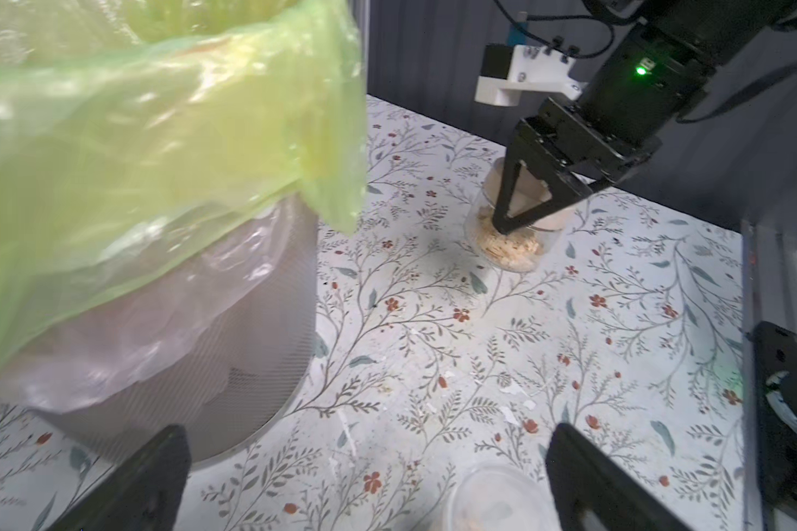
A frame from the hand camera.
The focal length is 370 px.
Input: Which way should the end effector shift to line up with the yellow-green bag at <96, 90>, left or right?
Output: Left.
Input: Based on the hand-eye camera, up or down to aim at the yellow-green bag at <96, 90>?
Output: Up.
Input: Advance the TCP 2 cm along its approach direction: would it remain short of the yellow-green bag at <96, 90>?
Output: Yes.
